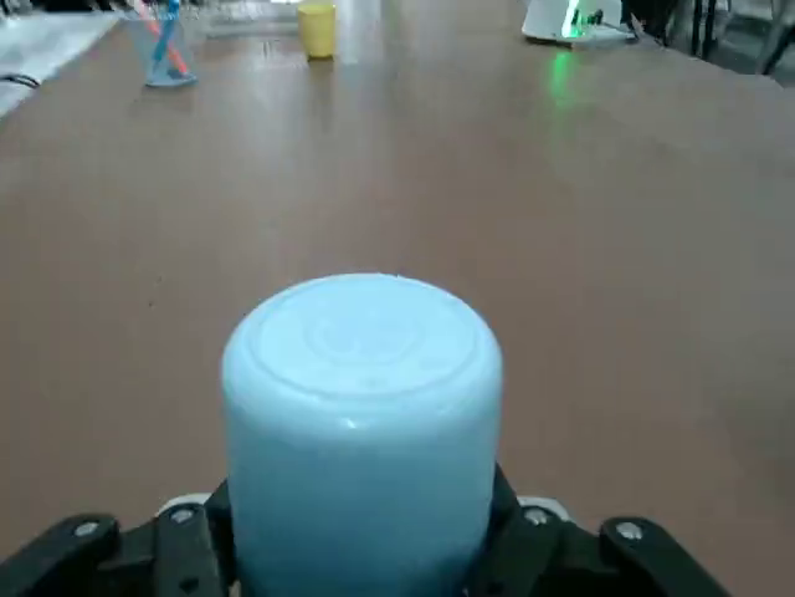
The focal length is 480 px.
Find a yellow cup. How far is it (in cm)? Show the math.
Location: (318, 36)
Endpoints: (299, 30), (334, 30)
Span in the image = 334 - 299 = 35 px
Physical span: about 6.5 cm
Depth = focal length * physical span / span in the image = 480 * 6.5 / 35 = 89.1 cm
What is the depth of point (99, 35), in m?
1.08
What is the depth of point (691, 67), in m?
0.85
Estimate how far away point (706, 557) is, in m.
0.23
